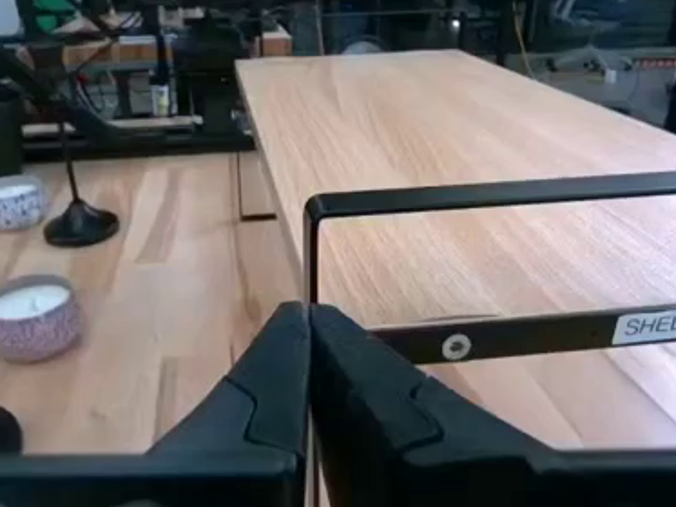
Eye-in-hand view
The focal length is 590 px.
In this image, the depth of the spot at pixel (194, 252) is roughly 0.491 metres.
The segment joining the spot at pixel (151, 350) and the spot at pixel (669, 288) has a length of 0.295 metres.
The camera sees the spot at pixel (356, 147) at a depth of 0.278 metres.
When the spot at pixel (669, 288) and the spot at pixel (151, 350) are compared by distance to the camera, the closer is the spot at pixel (669, 288).
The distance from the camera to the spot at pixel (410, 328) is 0.146 metres.
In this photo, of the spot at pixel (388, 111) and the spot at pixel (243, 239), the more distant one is the spot at pixel (243, 239).
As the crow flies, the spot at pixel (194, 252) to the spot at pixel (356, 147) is 0.254 metres.
